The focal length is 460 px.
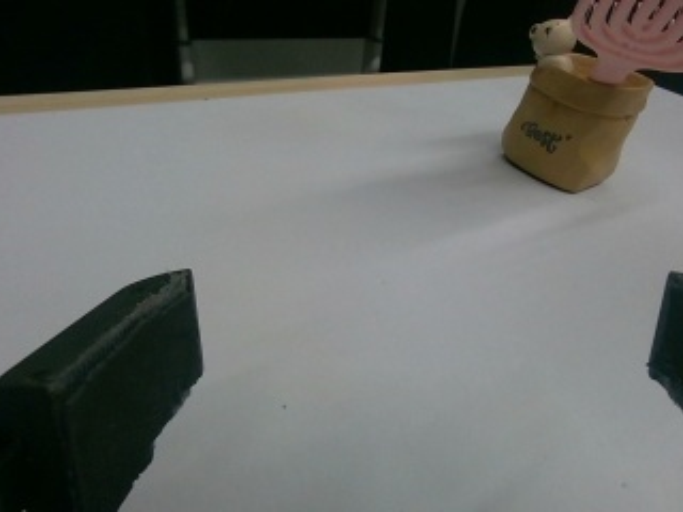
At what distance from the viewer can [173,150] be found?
0.312 m

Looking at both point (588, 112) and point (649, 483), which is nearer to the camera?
point (649, 483)

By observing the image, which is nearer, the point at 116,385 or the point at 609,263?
the point at 116,385

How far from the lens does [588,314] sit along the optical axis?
21.7 centimetres

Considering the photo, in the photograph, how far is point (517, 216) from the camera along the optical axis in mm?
288

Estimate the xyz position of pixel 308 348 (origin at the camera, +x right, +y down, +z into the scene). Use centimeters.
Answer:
(-1.3, 3.7, 18.5)

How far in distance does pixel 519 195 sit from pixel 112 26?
1268 mm

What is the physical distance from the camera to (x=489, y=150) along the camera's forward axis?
37.2 centimetres

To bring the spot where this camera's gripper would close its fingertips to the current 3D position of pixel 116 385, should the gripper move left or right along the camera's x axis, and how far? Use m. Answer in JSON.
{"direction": "left", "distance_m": 0.051}

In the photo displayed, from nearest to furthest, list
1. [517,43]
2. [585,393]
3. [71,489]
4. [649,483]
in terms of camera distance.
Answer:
[71,489] < [649,483] < [585,393] < [517,43]

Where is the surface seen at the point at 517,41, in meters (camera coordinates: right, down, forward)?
(0.600, -0.731, 1.517)

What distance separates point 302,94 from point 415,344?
1.000 feet

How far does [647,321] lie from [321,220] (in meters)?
0.178

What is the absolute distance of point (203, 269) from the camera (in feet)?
0.712

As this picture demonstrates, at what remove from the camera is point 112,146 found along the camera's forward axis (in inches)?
12.13

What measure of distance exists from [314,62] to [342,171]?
5.191 feet

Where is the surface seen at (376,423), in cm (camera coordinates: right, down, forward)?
(1.3, 5.8, 16.0)

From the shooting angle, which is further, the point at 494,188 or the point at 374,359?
the point at 494,188

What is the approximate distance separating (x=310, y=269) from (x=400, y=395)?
3.14 inches

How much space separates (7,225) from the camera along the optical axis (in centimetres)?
23.2

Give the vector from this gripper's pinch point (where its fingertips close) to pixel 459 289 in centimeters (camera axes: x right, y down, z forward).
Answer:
(3.8, 1.0, 11.3)

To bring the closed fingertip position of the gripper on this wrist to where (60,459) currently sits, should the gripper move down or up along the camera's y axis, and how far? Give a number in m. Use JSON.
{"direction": "down", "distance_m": 0.017}

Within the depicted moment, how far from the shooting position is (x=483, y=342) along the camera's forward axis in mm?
196

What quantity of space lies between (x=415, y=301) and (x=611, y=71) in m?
0.195

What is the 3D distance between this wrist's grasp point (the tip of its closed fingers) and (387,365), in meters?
0.080

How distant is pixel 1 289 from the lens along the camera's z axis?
0.645 ft

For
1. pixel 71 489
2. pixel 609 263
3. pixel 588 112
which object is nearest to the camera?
pixel 71 489
